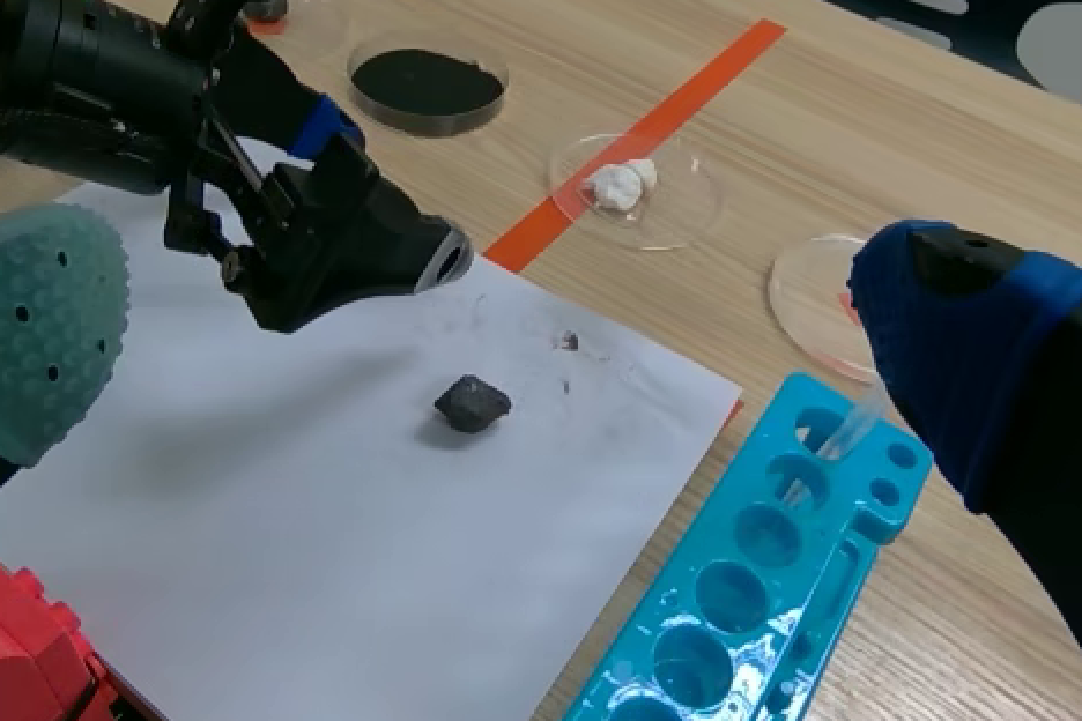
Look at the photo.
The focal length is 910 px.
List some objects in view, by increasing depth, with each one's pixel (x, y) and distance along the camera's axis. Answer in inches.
- black rock: [472, 405], 13.3 in
- orange tape strip: [530, 236], 17.2 in
- clear petri dish: [808, 283], 17.3 in
- white powder chunk: [613, 188], 17.8 in
- clear petri dish: [687, 199], 18.7 in
- clear petri dish: [421, 82], 20.2 in

